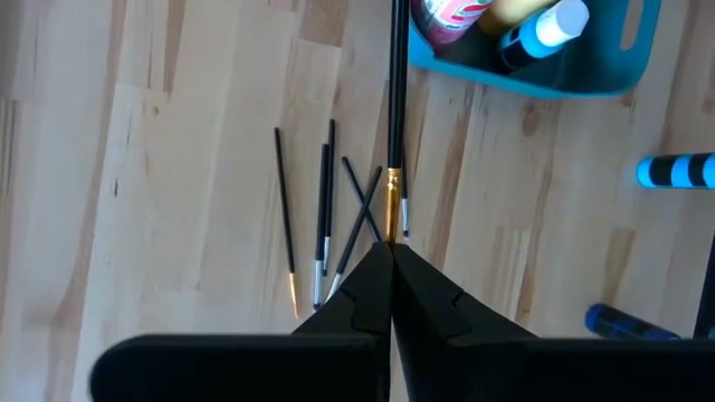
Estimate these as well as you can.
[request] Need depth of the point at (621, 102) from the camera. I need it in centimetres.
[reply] approximately 37.3 cm
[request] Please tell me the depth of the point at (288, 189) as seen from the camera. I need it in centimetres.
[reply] approximately 32.2 cm
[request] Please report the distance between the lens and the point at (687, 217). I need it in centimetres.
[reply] approximately 39.7 cm
